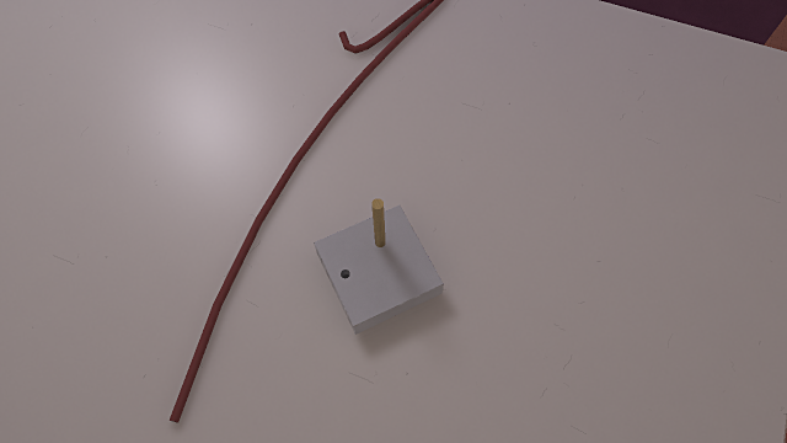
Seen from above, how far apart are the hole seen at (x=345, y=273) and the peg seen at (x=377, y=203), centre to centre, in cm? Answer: 3.4
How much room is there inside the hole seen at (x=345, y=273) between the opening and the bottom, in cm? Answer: 1.0
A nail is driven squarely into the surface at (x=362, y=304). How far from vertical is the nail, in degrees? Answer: 0
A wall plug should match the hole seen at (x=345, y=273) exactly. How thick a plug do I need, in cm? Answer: 0.7
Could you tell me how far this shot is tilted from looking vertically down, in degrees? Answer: 25
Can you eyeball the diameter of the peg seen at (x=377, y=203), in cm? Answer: 0.8
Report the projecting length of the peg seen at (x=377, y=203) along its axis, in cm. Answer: 6.0
